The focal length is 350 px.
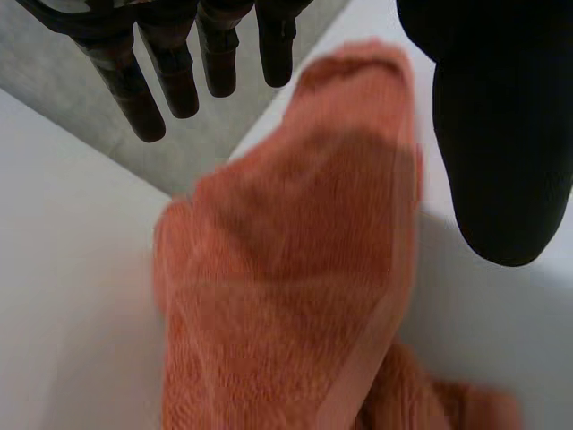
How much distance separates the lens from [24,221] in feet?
0.992

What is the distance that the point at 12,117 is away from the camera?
40.1 centimetres

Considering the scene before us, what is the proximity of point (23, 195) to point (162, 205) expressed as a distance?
0.182m

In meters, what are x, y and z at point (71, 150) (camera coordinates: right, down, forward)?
(-0.270, -0.085, 0.435)

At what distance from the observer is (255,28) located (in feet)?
1.631

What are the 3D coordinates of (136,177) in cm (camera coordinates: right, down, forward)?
(-21.6, -5.8, 50.1)

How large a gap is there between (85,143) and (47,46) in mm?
122

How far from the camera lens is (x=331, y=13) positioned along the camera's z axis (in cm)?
52.4

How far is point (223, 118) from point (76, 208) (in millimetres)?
252

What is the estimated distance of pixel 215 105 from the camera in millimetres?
518

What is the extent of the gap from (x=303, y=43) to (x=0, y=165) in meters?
0.416

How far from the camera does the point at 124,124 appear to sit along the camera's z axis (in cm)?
48.9

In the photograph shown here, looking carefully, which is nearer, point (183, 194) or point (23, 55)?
point (23, 55)

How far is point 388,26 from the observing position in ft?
1.144

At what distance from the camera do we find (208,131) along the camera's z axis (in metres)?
0.528

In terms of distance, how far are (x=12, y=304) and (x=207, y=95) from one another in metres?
0.363

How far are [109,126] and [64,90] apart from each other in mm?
67

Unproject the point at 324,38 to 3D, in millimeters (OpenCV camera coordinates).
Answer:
(55, -264, 512)

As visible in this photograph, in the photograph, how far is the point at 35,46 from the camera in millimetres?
428
